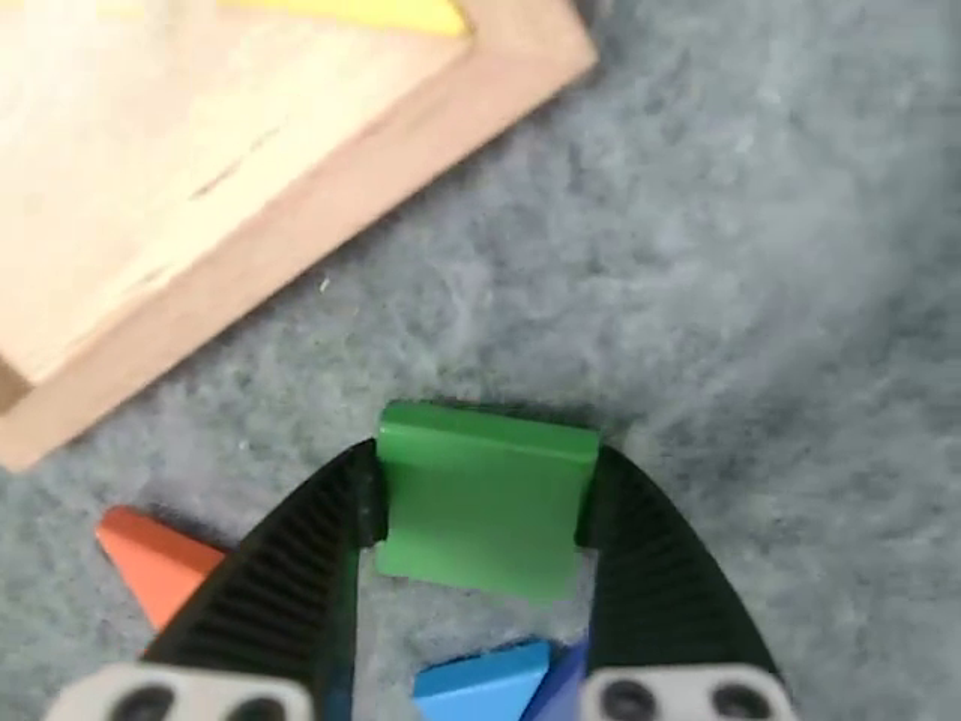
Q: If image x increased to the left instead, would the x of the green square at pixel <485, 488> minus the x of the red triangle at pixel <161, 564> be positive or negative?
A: Negative.
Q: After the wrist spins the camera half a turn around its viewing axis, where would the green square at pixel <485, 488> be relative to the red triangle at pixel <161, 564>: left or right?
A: Left.
